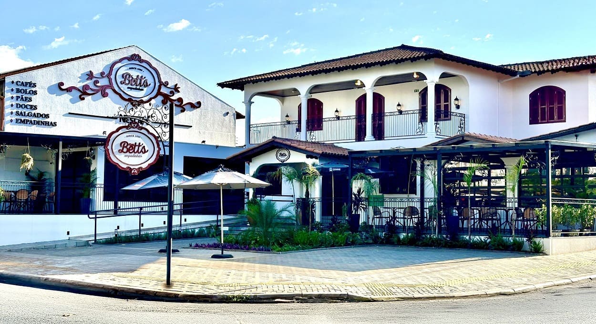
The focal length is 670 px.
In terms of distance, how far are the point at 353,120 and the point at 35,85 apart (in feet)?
42.7

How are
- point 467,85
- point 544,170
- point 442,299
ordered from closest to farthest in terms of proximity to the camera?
point 442,299
point 544,170
point 467,85

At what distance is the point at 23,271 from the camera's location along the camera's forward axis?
13477 millimetres

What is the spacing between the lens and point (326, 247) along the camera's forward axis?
18.6 meters

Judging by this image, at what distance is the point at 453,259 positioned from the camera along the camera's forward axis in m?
15.4

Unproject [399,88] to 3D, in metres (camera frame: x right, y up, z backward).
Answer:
(4.41, 3.18, -29.00)

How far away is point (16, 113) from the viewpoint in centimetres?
2341

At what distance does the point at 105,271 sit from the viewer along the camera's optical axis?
13117 mm

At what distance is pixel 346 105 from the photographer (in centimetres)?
3073

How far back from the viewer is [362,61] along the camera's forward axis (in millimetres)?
27453

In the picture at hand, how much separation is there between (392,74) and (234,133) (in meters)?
8.19

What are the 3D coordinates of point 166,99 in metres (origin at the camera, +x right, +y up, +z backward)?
(-5.50, 2.59, -27.80)

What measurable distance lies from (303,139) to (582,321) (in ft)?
71.8

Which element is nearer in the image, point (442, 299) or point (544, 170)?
point (442, 299)

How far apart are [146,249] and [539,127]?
16.6 meters

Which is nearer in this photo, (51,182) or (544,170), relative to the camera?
(544,170)

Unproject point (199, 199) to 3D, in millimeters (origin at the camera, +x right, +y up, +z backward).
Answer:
(-4223, -1598, -28469)

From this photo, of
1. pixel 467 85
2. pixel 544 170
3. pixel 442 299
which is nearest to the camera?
pixel 442 299

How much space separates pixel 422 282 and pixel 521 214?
24.2 feet

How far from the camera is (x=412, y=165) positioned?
25.5 m

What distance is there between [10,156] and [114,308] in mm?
18533

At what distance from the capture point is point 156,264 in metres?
14.4

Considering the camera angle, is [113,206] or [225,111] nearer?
[113,206]
